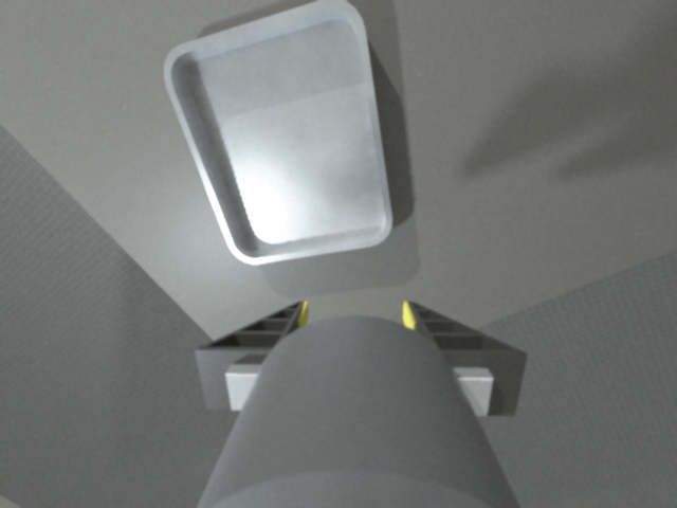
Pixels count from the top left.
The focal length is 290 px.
How far are the fingers' ends from the tray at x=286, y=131? Use a full sentence.
=> From the fingertips, the distance to the tray comes to 6.3 in.
How do I reposition the tool tip sideways and up or down so it's aimed at the surface at x=630, y=32? Use a full sentence.
=> Aligning the claw with the surface at x=630, y=32 in the tool frame takes 7.1 in right and 6.4 in up.
How far are the gripper fingertips from the surface at x=645, y=120? Use a full sentence.
=> The separation between the fingertips and the surface at x=645, y=120 measures 10.1 in.
How far do I need to slide sideways to line up with the surface at x=84, y=177? Use a full sentence.
=> The side-to-side move that centers the gripper on the surface at x=84, y=177 is 10.2 in left.
Please tell me if, in the camera image, the end effector must shift up or down to be aimed at the surface at x=84, y=177. Use a full sentence.
=> In the wrist camera frame, the gripper points at the surface at x=84, y=177 by going up.
